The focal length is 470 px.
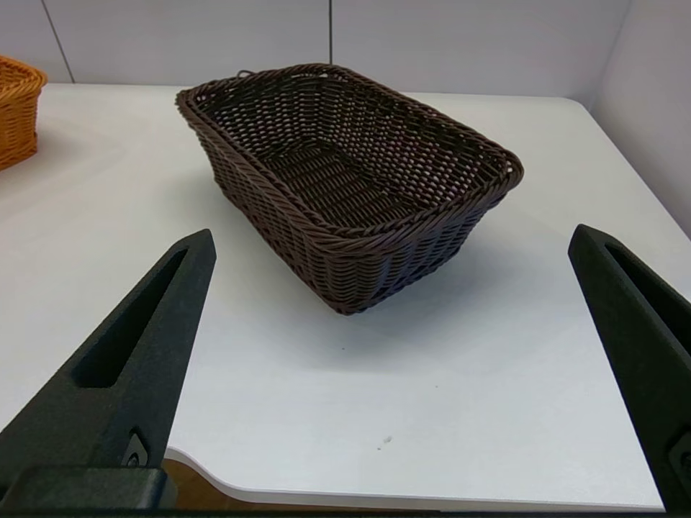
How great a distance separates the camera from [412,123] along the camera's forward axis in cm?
43.8

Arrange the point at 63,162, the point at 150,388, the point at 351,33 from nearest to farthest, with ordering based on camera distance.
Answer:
the point at 150,388, the point at 63,162, the point at 351,33

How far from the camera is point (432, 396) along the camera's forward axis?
0.30 m

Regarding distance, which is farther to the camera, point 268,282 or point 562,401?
point 268,282

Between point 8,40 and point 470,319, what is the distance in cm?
77.5

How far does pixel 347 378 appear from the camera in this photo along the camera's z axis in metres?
0.31

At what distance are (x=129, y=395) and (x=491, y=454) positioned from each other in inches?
9.65

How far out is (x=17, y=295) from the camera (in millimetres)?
371

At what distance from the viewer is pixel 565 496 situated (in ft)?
0.82

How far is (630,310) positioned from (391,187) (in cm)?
39.0

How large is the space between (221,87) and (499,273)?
31.9cm

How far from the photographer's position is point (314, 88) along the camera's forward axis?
0.51m

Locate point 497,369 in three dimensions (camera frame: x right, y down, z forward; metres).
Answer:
(0.104, 0.076, 0.316)

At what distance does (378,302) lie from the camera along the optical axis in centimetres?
36.2

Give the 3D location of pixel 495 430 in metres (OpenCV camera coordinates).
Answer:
(0.092, 0.105, 0.281)

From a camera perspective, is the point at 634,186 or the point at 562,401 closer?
the point at 562,401

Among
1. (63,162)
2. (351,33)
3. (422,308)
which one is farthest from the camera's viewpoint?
(351,33)

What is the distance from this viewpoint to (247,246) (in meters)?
0.42

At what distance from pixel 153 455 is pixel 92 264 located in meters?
0.36

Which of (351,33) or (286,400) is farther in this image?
(351,33)

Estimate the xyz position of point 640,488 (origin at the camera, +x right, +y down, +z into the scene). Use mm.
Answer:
(164, 127, 254)

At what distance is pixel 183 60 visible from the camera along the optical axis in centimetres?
69.3

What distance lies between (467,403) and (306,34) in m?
0.56
